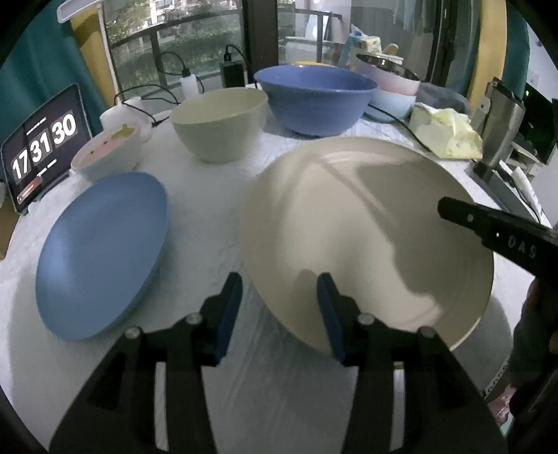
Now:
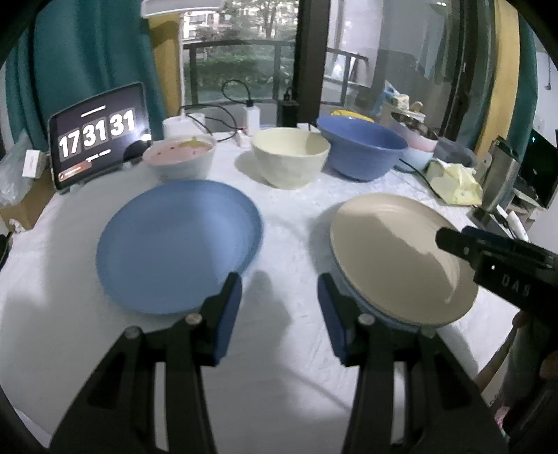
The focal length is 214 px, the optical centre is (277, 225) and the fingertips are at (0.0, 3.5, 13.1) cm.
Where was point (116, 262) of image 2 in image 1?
[52, 284]
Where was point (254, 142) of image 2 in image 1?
[175, 115]
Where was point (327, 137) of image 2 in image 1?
[266, 90]
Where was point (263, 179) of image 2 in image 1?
[195, 157]
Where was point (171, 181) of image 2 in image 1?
[99, 180]
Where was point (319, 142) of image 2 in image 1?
[254, 97]
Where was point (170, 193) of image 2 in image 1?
[94, 196]
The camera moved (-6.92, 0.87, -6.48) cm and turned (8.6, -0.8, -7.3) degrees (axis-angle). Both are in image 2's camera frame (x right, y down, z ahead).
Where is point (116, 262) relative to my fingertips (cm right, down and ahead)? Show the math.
Same point in image 1: (52, 284)
Lens distortion: too large to triangulate
Depth ≈ 18.3 cm
Right of the camera ≈ -17.6 cm
Down from the camera ≈ 4.1 cm
Offset = (right, down, depth) − fingertips = (-17.6, 4.1, 18.3) − (0.0, 3.5, 13.1) = (-17.6, 0.6, 5.2) cm
Would closing now pinch that exact spot? no
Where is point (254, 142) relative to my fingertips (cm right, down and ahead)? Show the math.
Same point in image 1: (175, 115)
Lens distortion: too large to triangulate
Depth ≈ 30.0 cm
Right of the camera ≈ -3.4 cm
Down from the camera ≈ -12.2 cm
Offset = (right, down, depth) − fingertips = (-3.4, -12.2, 30.0) − (0.0, 3.5, 13.1) = (-3.4, -15.7, 16.9) cm
Would closing now pinch that exact spot? no
